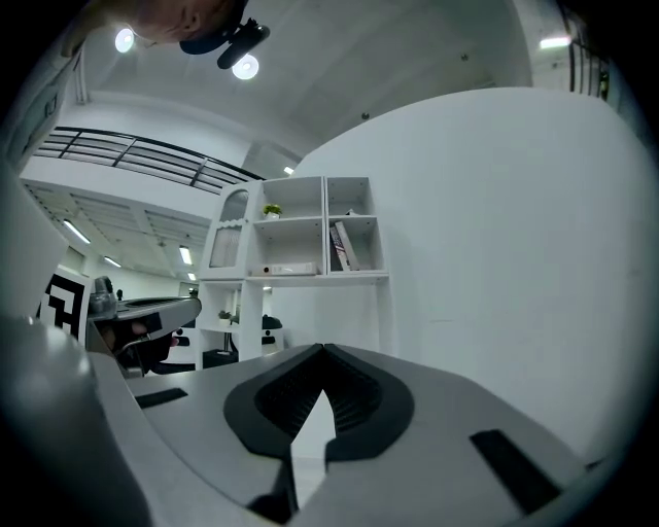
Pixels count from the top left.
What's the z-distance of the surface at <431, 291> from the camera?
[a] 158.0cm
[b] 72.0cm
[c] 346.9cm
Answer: b
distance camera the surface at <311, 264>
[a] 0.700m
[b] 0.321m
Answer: a
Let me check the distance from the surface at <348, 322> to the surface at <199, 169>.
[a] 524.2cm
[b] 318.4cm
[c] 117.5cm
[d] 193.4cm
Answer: b
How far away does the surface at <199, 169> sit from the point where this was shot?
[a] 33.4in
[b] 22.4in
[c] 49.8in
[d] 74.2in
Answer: d
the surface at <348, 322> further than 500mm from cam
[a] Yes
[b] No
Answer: a
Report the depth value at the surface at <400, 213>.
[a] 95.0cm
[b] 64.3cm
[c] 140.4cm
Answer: a
